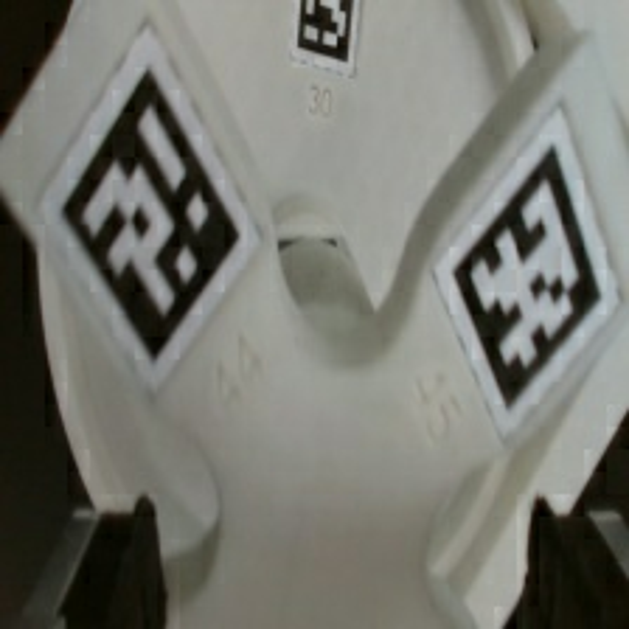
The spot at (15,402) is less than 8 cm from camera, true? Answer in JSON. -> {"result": false}
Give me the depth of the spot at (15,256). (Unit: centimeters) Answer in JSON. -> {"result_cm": 19}
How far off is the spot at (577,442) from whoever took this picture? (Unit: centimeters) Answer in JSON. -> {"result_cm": 18}
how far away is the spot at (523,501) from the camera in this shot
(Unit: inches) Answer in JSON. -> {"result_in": 7}
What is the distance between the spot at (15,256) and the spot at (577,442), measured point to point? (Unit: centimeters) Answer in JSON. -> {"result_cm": 23}
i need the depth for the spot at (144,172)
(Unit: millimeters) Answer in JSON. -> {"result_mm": 72}
